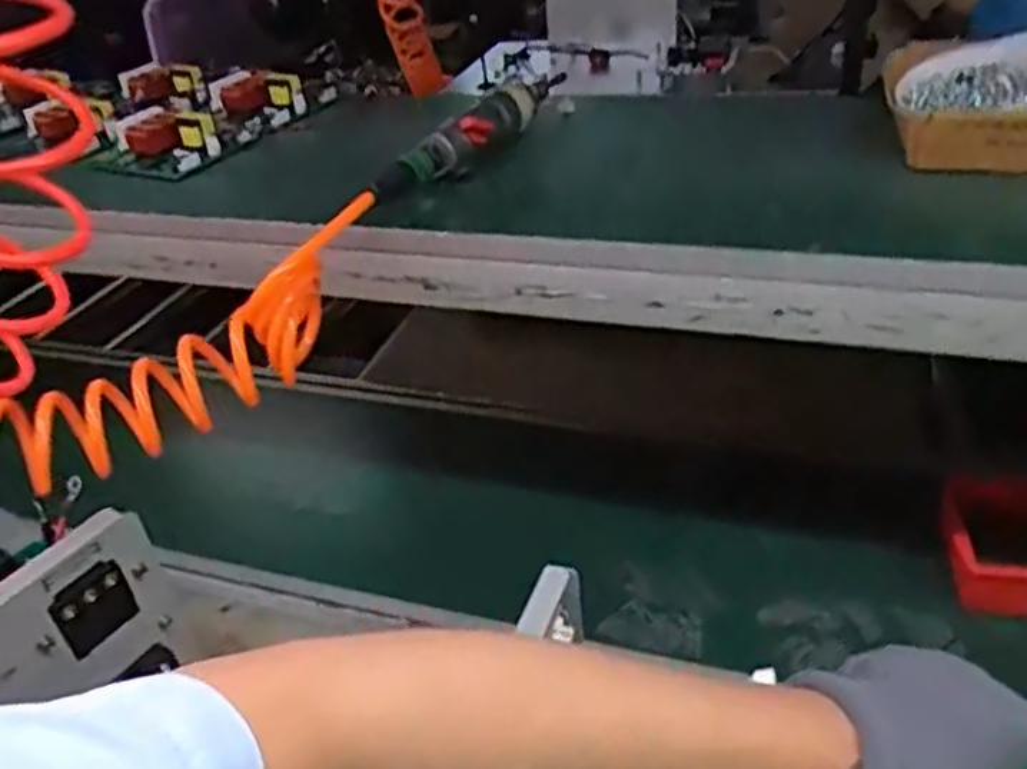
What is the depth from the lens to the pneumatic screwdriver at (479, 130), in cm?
66.2
